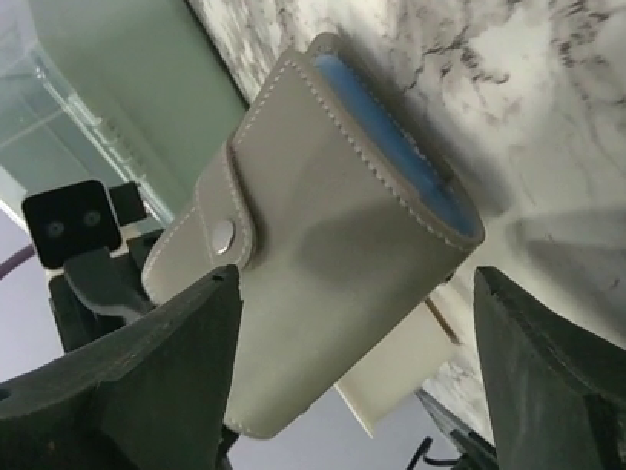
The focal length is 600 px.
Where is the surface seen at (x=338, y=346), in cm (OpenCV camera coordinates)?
(0.7, 3.1, 16.9)

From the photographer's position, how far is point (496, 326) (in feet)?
0.364

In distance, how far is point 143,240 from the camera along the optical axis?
0.313 m

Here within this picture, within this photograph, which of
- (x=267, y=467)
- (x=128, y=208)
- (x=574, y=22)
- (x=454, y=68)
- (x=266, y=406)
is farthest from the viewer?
(x=267, y=467)

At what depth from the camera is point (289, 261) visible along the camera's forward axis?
16.8 cm

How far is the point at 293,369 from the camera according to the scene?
0.583ft

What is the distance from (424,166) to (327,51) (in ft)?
0.173

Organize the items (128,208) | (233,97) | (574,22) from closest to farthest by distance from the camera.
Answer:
1. (574,22)
2. (128,208)
3. (233,97)

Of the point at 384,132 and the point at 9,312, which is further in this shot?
the point at 9,312

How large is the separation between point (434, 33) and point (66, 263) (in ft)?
0.788

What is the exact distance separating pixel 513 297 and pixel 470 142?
0.039 m

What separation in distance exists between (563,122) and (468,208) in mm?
57

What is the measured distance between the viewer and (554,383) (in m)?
0.075

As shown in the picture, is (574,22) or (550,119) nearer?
(574,22)

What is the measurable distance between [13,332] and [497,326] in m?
0.914

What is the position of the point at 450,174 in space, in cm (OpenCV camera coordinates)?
(3.6, -1.6, 15.3)

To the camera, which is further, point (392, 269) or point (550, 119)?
point (392, 269)

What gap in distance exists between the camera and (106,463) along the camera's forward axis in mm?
79

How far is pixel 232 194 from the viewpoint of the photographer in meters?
0.180

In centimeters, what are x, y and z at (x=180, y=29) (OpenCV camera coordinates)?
(-10.5, -16.4, 48.3)

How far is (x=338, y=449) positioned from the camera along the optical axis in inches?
34.62

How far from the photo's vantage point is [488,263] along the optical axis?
0.179 meters

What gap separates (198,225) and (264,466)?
75.6 centimetres
